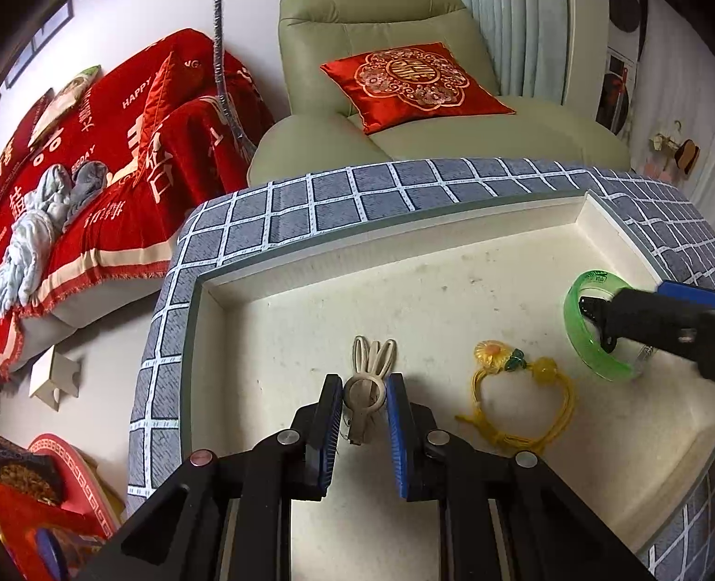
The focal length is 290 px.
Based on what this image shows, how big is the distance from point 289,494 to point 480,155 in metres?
0.565

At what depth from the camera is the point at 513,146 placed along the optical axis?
47.2cm

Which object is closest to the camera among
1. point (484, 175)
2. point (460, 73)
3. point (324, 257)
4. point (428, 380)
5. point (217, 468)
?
point (217, 468)

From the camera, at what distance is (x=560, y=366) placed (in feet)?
0.394

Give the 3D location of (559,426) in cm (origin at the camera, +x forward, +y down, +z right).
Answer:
(9.8, 6.2, 9.4)

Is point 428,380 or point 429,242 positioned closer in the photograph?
point 428,380

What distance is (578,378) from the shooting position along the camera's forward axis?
0.372ft

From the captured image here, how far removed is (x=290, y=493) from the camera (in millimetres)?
62

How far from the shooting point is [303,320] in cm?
16.0

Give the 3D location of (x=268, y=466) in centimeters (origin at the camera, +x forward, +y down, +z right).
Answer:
(6.3, 4.6, -2.4)

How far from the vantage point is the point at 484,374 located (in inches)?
4.85

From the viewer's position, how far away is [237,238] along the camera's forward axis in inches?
8.73

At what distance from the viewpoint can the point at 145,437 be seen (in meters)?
0.120

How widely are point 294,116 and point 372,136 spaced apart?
7.80 inches

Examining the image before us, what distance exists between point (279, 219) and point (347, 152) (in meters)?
0.293

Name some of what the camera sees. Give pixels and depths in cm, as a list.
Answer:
- pale green armchair [409, 122]: 58.4 cm
- red cushion [413, 84]: 57.8 cm
- beige rabbit-ear hair clip [368, 387]: 12.8 cm
- red throw [137, 206]: 57.5 cm
- shallow cream tray [316, 266]: 16.6 cm

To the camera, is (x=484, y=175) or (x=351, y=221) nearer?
(x=351, y=221)

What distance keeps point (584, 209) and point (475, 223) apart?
0.110m
